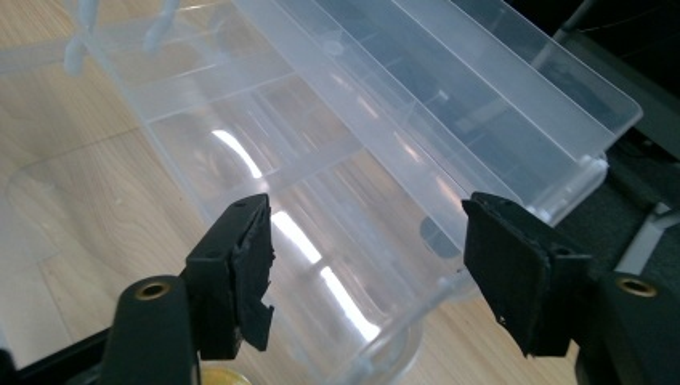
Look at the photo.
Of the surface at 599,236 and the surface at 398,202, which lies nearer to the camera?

The surface at 398,202

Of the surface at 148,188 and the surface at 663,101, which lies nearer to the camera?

The surface at 148,188

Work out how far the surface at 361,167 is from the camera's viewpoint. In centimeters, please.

Approx. 36.6 cm

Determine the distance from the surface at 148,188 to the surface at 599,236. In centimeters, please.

Approx. 152.4 cm

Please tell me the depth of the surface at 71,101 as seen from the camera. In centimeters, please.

Approx. 34.8 cm

